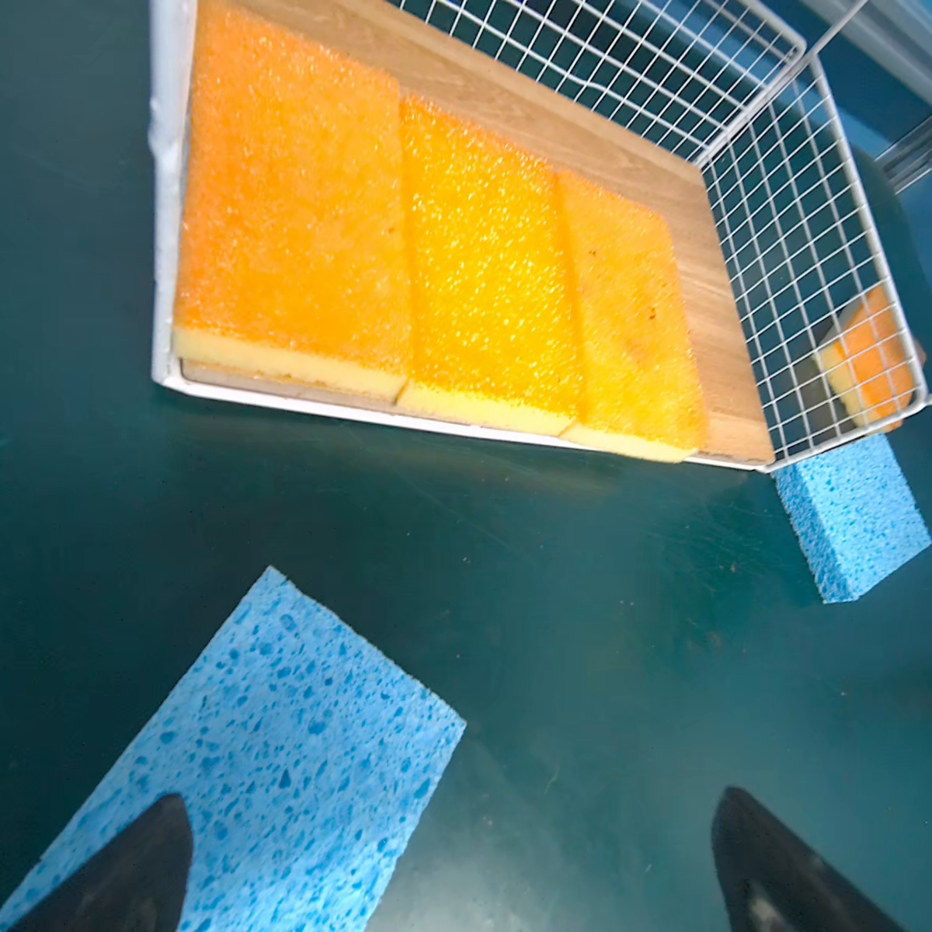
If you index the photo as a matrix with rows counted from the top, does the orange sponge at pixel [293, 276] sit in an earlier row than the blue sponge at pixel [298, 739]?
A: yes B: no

A

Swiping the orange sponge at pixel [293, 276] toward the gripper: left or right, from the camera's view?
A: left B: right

B

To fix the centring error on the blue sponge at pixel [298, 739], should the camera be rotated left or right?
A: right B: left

B

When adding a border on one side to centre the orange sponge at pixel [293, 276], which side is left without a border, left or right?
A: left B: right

B

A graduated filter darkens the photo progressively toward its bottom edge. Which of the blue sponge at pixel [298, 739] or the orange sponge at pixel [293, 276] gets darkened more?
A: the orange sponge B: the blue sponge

B

